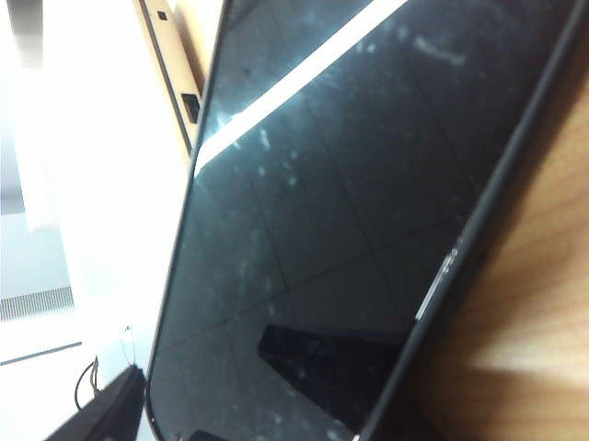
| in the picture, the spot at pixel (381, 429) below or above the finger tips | below |
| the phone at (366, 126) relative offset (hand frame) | 0.021 metres right, 0.057 metres up and 0.010 metres forward |
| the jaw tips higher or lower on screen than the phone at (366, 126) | lower |
